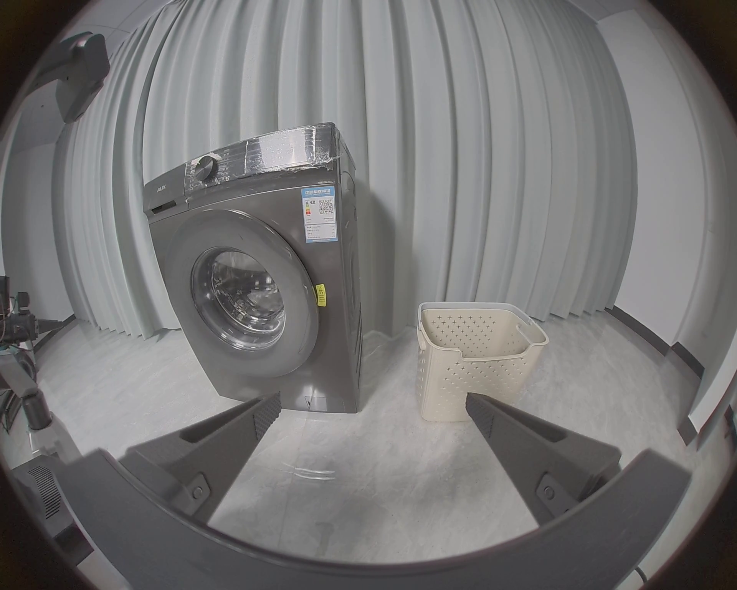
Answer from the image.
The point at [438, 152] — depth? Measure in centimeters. Roughly 74.4 cm.
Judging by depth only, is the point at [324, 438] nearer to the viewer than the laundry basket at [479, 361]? No.
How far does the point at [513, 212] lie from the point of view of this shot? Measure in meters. Roughly 0.818 m.
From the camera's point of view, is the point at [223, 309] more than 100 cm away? No.
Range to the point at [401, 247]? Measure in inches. Roughly 36.2 in.
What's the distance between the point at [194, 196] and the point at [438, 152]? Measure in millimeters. Roughly 920 mm.
